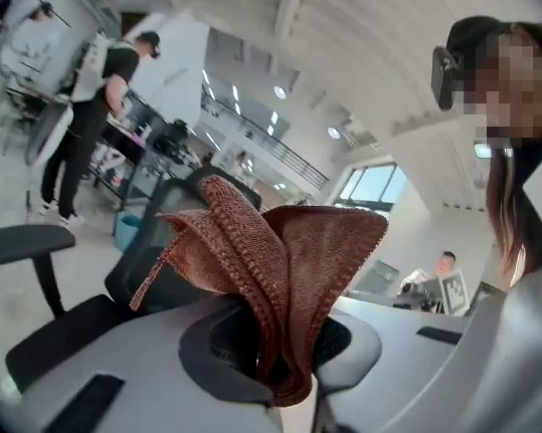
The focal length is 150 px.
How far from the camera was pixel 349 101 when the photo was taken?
1.55 meters

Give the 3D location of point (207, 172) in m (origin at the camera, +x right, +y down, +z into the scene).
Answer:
(-0.264, -0.184, 0.597)

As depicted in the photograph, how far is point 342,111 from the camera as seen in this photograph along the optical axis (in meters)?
5.13

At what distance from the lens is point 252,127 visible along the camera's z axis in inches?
254.77

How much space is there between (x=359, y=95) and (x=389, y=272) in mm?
3174

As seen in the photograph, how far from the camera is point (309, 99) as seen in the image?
18.665 ft

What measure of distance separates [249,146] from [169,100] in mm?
4174

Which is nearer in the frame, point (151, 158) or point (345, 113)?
point (151, 158)

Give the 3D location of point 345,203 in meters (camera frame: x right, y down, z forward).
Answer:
(2.977, -0.524, 5.703)

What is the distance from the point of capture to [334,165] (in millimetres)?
7138

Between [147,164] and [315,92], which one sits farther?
[315,92]

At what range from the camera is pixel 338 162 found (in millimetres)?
7071

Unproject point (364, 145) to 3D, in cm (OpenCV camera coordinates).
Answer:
(375.3, -288.8, 520.4)

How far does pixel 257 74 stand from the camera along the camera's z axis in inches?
187.31

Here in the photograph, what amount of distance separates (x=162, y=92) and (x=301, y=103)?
226.59 inches

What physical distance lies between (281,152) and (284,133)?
0.95 metres

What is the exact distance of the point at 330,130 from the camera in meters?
6.01

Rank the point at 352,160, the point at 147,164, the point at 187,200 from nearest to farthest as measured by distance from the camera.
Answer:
the point at 187,200 < the point at 147,164 < the point at 352,160

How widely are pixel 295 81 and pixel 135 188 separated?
23.064 feet

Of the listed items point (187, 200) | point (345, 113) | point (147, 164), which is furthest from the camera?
point (345, 113)

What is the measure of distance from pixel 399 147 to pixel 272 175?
5625 mm

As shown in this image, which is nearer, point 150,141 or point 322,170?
point 150,141

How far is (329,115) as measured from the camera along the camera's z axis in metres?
5.86
